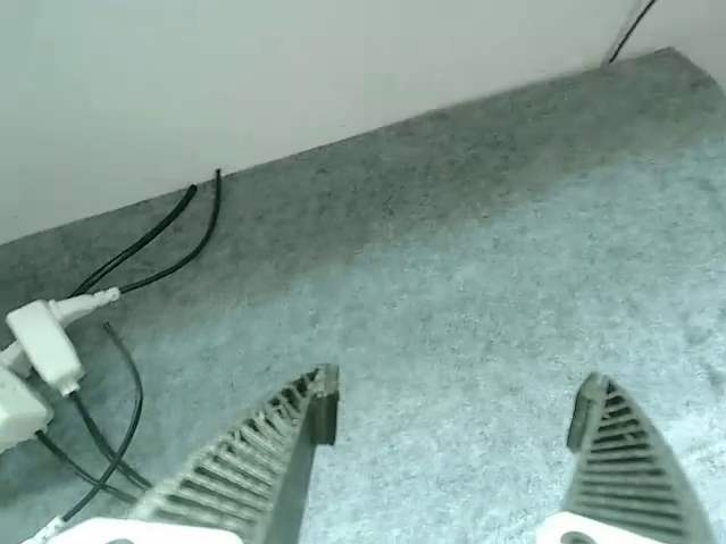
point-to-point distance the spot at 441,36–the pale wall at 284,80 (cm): 12.2
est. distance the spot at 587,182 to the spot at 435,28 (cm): 16.5
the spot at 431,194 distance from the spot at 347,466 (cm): 20.9
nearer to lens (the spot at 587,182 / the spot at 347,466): spot at 347,466
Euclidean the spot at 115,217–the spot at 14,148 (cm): 8.1
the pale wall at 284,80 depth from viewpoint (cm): 37.4
